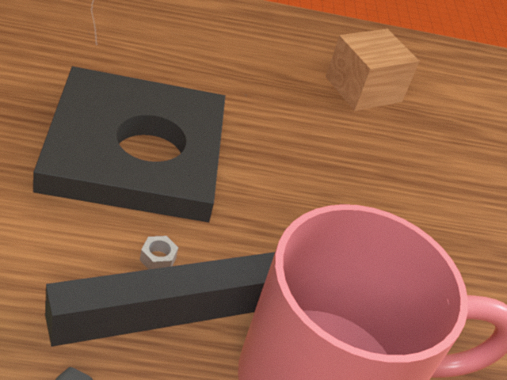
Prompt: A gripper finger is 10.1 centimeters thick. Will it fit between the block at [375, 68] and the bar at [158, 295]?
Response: Yep

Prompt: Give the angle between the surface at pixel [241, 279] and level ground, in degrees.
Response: Around 0 degrees

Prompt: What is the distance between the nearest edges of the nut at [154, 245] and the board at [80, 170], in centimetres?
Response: Around 2.2 centimeters

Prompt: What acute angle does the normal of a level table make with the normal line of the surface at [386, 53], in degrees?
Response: Around 0 degrees

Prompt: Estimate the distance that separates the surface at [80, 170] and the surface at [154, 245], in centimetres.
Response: Around 5.6 centimeters

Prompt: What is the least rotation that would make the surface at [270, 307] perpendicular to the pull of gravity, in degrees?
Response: Around 90 degrees

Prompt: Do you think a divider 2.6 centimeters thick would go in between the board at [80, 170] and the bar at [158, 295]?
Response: Yep

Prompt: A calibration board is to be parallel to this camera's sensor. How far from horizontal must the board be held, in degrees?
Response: Around 47 degrees

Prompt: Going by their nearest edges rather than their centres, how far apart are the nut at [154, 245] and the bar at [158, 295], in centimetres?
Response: Around 1.5 centimeters

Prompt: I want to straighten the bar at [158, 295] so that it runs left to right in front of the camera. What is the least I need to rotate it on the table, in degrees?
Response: Around 20 degrees

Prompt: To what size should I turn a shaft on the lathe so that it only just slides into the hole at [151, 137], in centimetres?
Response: Around 3.9 centimeters

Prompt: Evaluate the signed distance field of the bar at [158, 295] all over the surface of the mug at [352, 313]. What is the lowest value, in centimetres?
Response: Around 0.3 centimeters

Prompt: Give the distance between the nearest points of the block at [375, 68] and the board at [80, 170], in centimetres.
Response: Around 9.0 centimeters

